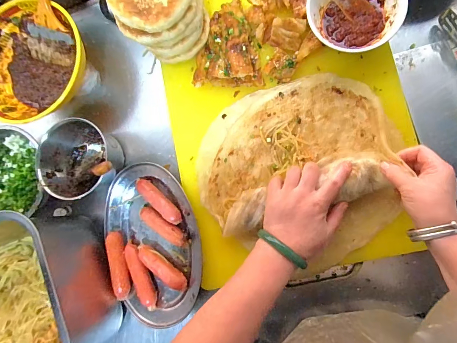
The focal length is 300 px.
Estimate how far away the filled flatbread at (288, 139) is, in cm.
43.0
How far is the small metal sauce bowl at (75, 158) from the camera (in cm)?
48.9
